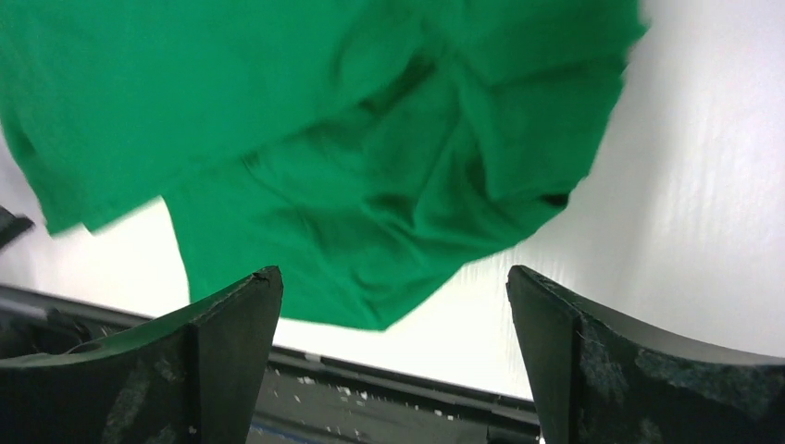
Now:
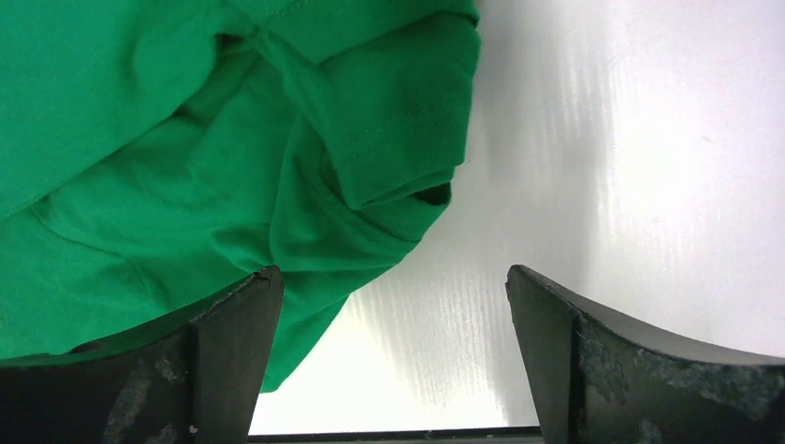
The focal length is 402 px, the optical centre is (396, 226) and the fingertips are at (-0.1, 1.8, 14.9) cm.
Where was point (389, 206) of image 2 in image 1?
[518, 201]
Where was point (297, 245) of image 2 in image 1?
[435, 217]
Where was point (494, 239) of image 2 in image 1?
[587, 236]
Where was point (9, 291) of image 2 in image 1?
[204, 213]
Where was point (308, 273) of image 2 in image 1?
[437, 241]
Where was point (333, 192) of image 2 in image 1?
[471, 183]
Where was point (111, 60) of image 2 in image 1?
[326, 58]
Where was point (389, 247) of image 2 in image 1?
[507, 233]
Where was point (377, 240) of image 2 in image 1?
[499, 226]
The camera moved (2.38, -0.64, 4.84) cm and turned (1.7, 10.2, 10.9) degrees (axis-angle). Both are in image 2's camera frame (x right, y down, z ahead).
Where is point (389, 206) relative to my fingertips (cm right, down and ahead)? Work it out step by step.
In image 1: (518, 201)
Lens distortion: small
Without the rotation = (518, 201) rotated by (-1.7, -10.2, -10.9) degrees = (438, 198)
Disparity in x = 438 - 389 = 49 px
Pixels from centre = 438 - 396 = 42 px
Depth = (focal length * move right - pixels from centre * move ahead) / disparity = (402 * 2.38 - 42 * 4.84) / 49 = (956.76 - 203.28) / 49 = 753.48 / 49 = 15.4 cm
Right of the camera = (x - centre x) * depth / focal length = (389 - 396) * 15.4 / 402 = -0.3 cm
Down from the camera = (y - centre y) * depth / focal length = (206 - 226) * 15.4 / 402 = -0.8 cm
From the fingertips = (right, down, depth) - fingertips = (-0.3, -0.8, 15.4) - (-0.1, 1.8, 14.9) = (-0.2, -2.6, 0.5) cm
If I closed now, would that point be between the fingertips? no
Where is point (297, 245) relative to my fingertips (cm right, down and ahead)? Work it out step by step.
In image 1: (435, 217)
Lens distortion: small
Without the rotation = (435, 217) rotated by (-1.7, -10.2, -10.9) degrees = (362, 228)
Disparity in x = 362 - 297 = 65 px
Pixels from centre = 362 - 396 = -34 px
Depth = (focal length * move right - pixels from centre * move ahead) / disparity = (402 * 2.38 - (-34) * 4.84) / 65 = (956.76 - (-164.56)) / 65 = 1121.32 / 65 = 17.3 cm
Right of the camera = (x - centre x) * depth / focal length = (297 - 396) * 17.3 / 402 = -4.3 cm
Down from the camera = (y - centre y) * depth / focal length = (245 - 226) * 17.3 / 402 = 0.8 cm
From the fingertips = (right, down, depth) - fingertips = (-4.3, 0.8, 17.3) - (-0.1, 1.8, 14.9) = (-4.2, -1.0, 2.4) cm
If I closed now, would that point be between the fingertips? no
